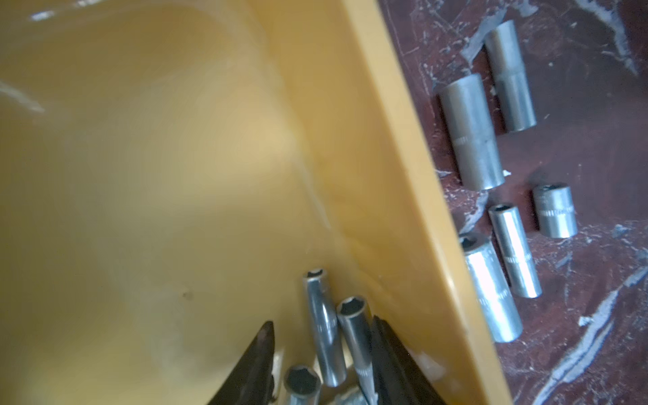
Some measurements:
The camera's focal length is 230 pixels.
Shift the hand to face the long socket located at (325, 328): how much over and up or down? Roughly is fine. Shift it 1mm to the right and 2mm up.
